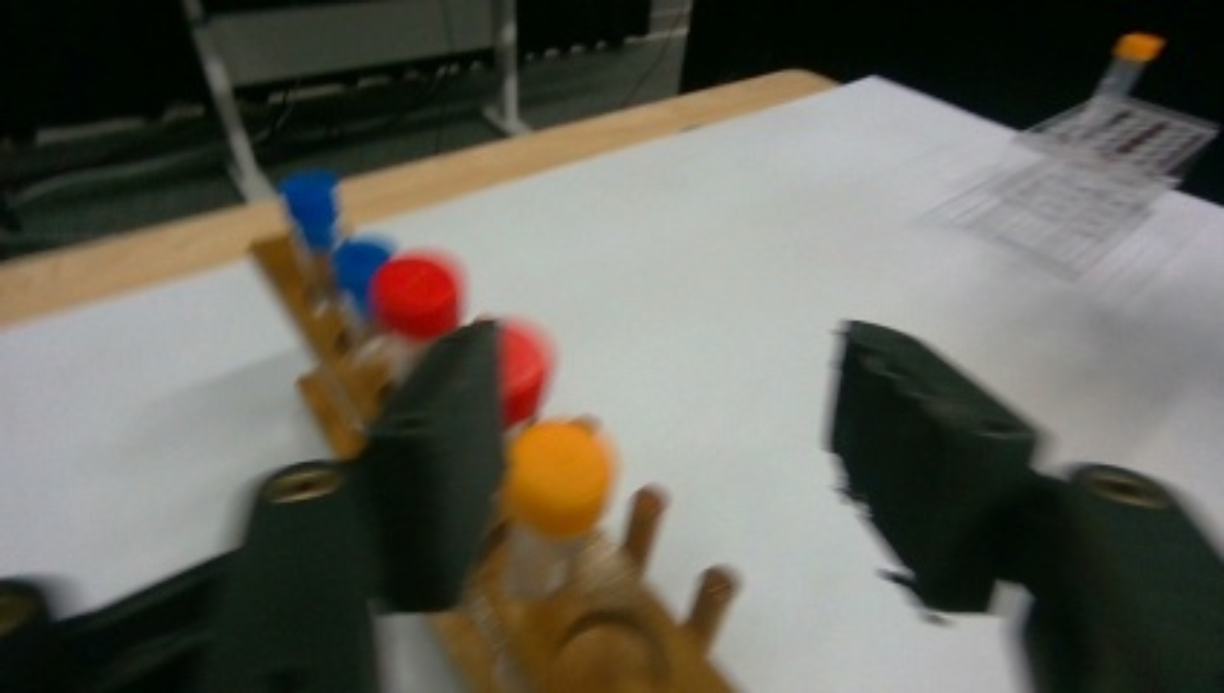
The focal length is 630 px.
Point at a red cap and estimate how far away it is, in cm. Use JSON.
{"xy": [420, 281], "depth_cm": 16.1}
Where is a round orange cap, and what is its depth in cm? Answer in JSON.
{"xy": [573, 509], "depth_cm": 13.5}
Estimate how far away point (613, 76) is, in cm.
234.5
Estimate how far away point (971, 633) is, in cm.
22.9
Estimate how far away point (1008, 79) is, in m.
0.988
